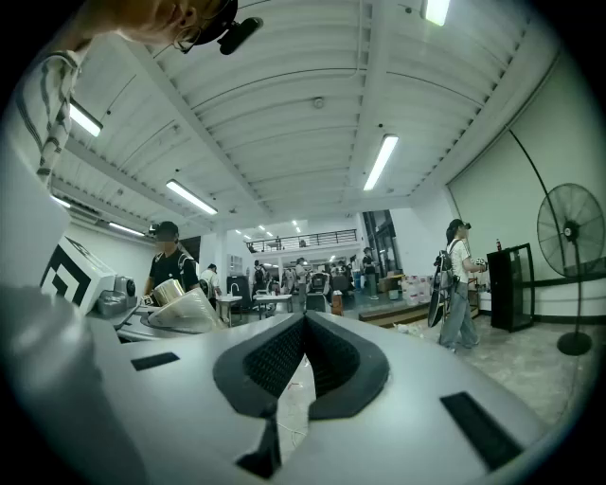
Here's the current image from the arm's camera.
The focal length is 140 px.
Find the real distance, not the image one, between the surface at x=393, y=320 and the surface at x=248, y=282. About 3.60 m
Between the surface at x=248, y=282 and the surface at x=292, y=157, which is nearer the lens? The surface at x=292, y=157
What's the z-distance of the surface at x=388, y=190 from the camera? About 2.39 m
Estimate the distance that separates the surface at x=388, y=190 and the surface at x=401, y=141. About 0.94 m
